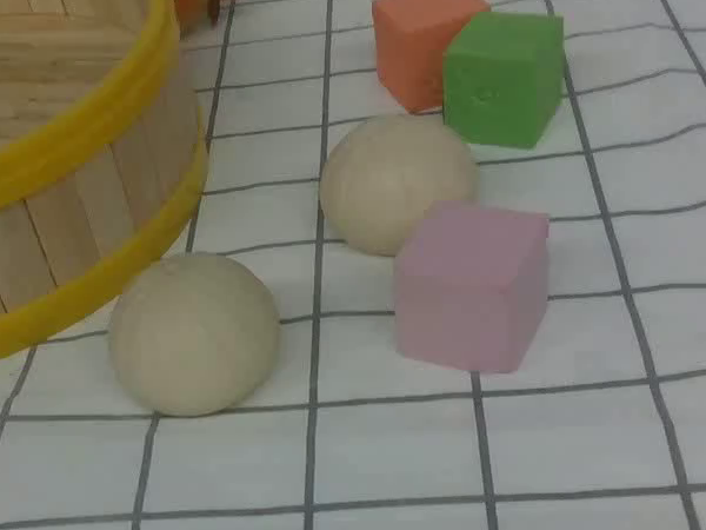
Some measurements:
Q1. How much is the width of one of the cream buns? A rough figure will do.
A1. Just about 53 mm.

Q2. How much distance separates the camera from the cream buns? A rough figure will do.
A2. The depth is 312 mm.

